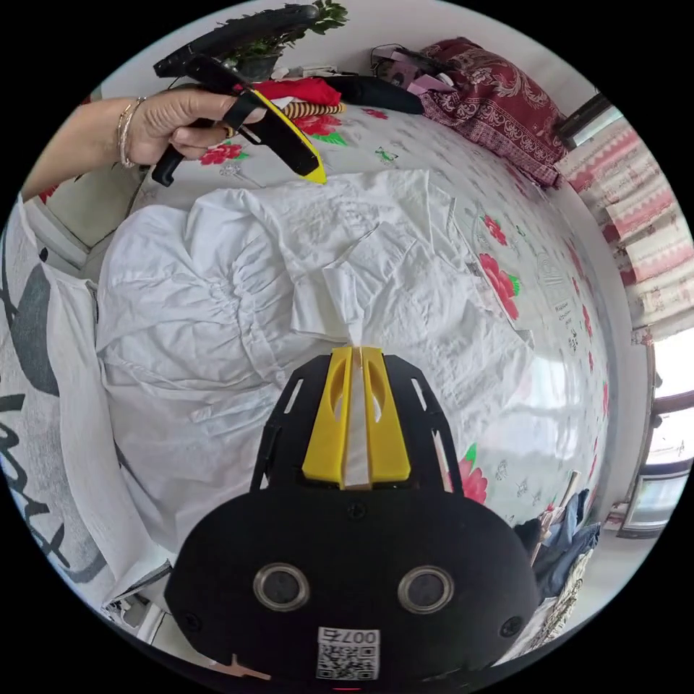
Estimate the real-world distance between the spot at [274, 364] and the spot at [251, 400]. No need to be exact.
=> The spot at [274, 364] and the spot at [251, 400] sit about 45mm from each other.
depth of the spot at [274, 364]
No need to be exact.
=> Relative to the camera, the spot at [274, 364] sits at a depth of 204mm.
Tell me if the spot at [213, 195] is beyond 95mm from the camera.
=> Yes
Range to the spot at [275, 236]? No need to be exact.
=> In camera coordinates, the spot at [275, 236] has a depth of 218mm.
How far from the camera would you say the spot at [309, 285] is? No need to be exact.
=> The spot at [309, 285] is at a depth of 212mm.
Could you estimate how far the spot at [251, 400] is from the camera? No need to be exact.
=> The distance from the camera to the spot at [251, 400] is 190mm.
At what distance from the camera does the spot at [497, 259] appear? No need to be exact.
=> The distance between the lens and the spot at [497, 259] is 349mm.
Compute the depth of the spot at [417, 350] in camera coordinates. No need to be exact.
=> Seen from the camera, the spot at [417, 350] lies at a depth of 238mm.
